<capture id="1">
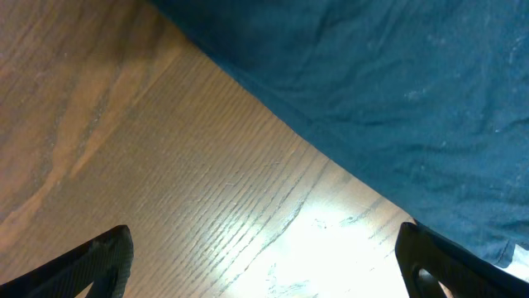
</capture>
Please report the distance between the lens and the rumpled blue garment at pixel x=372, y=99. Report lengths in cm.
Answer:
Roughly 21.3 cm.
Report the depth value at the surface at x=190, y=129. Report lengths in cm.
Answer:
Roughly 21.6 cm.
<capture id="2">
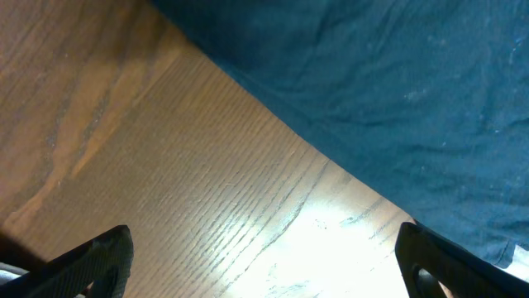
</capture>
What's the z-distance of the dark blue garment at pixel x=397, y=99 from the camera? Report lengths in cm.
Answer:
Roughly 21.4 cm.
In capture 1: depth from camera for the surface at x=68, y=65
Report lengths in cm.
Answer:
Roughly 19.9 cm.
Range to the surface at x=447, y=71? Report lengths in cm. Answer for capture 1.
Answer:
Roughly 21.1 cm.
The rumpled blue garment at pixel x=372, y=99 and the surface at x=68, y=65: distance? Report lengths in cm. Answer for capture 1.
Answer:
Roughly 23.5 cm.
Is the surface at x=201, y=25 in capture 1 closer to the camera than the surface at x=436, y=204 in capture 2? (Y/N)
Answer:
Y.
